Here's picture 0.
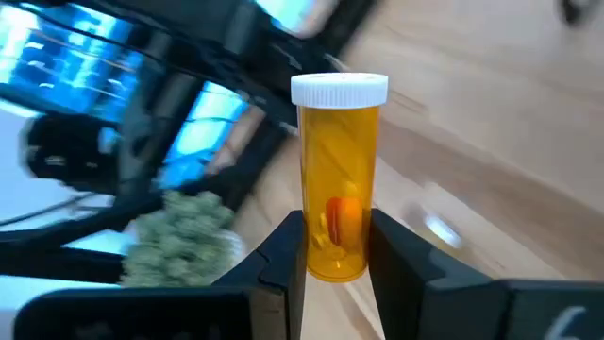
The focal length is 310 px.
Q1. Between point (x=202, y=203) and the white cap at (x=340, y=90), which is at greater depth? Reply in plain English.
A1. Between point (x=202, y=203) and the white cap at (x=340, y=90), the greater distance from the camera belongs to point (x=202, y=203).

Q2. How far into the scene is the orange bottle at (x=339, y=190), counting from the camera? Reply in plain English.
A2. The estimated depth of the orange bottle at (x=339, y=190) from the camera is 8.9 cm.

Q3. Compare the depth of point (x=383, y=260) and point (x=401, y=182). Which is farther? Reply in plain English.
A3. Measured from the camera, the farther of point (x=383, y=260) and point (x=401, y=182) is point (x=401, y=182).

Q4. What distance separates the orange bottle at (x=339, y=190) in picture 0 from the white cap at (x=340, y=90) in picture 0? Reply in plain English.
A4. The distance from the orange bottle at (x=339, y=190) in picture 0 to the white cap at (x=340, y=90) in picture 0 is 2.8 cm.

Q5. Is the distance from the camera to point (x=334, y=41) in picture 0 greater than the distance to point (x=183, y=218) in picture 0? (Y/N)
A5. Y

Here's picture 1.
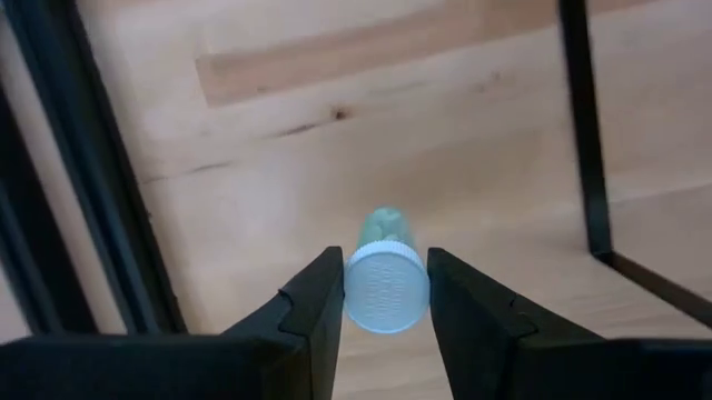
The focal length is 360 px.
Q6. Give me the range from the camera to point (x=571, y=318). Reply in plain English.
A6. Point (x=571, y=318) is at a depth of 19.0 cm.

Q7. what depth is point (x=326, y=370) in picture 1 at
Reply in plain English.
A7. The distance from the camera to point (x=326, y=370) in picture 1 is 7.4 cm.

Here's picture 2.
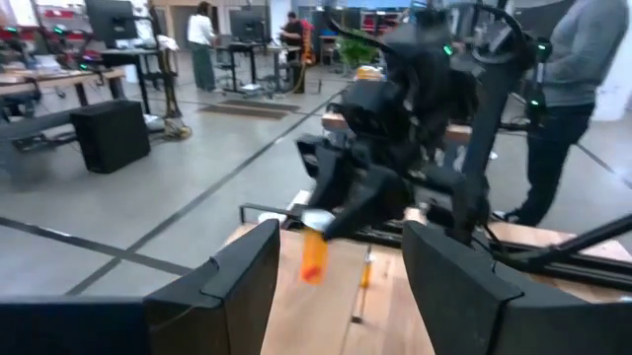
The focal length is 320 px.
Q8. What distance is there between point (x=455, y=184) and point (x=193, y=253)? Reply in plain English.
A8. The vector from point (x=455, y=184) to point (x=193, y=253) has a length of 191.6 cm.

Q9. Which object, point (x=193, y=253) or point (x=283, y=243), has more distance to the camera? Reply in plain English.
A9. Of point (x=193, y=253) and point (x=283, y=243), the one sitting further away is point (x=193, y=253).

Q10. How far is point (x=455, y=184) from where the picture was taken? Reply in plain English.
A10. Point (x=455, y=184) is at a depth of 28.5 cm.

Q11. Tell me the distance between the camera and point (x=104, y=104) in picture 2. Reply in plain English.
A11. The image puts point (x=104, y=104) in picture 2 at a depth of 295.2 cm.

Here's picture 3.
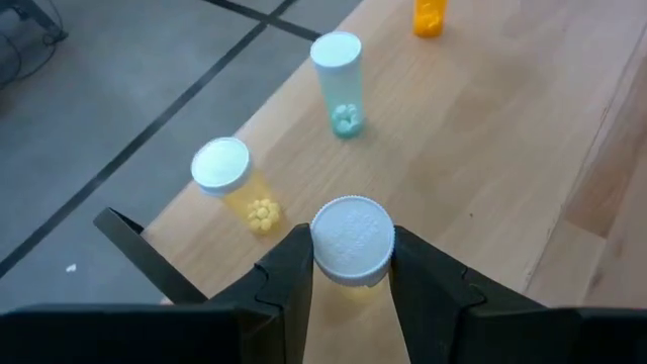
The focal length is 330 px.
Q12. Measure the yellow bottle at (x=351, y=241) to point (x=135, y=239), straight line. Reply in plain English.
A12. distance from the yellow bottle at (x=351, y=241) to point (x=135, y=239) is roughly 12.7 cm

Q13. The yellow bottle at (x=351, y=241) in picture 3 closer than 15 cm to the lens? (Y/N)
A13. Y

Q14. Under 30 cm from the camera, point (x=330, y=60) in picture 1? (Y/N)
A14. Y

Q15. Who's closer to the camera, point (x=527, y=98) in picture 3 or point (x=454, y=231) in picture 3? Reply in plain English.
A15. Checking point (x=527, y=98) in picture 3 against point (x=454, y=231) in picture 3, the one with less depth is point (x=454, y=231) in picture 3.

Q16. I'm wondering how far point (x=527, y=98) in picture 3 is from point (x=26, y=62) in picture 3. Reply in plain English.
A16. The distance separating point (x=26, y=62) in picture 3 and point (x=527, y=98) in picture 3 is roughly 285.5 cm.

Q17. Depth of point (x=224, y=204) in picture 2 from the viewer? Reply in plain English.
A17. Looking through the camera, point (x=224, y=204) in picture 2 is about 245.0 cm away.

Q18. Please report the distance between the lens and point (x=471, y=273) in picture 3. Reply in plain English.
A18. Measured from the camera, point (x=471, y=273) in picture 3 is 7.3 cm away.

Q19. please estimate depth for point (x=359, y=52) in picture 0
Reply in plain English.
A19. The range from the camera to point (x=359, y=52) in picture 0 is 40.0 cm.

